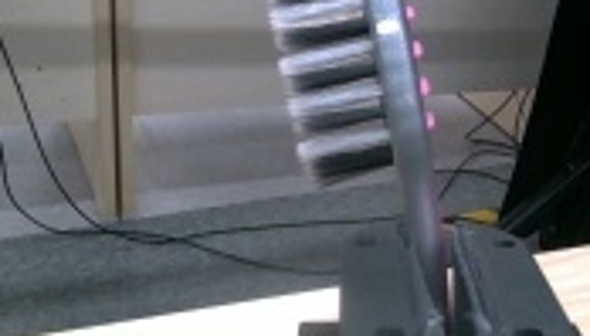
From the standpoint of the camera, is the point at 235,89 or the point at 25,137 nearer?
the point at 25,137

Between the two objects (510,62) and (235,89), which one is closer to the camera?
(235,89)

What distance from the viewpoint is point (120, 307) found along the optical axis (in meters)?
1.410

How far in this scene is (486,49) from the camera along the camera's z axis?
1.745 meters

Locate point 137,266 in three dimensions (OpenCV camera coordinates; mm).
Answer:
(-317, 202, 1517)

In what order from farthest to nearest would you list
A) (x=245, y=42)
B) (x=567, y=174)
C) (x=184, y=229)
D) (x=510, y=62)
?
1. (x=510, y=62)
2. (x=184, y=229)
3. (x=245, y=42)
4. (x=567, y=174)

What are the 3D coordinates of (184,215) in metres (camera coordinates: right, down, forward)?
(-0.243, 0.110, 1.679)

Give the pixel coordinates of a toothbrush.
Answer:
(388, 86)

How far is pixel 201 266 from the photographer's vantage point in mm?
1539

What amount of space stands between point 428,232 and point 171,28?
4.591 feet

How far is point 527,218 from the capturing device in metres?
1.436

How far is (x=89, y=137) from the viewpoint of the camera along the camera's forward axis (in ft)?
4.911

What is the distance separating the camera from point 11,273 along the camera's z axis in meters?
1.461

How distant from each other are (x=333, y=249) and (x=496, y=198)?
1.739ft

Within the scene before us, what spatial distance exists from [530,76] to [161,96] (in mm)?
922

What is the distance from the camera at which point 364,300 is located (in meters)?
0.085

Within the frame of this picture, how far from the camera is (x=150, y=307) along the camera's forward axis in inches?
55.79

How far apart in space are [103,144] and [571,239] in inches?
37.98
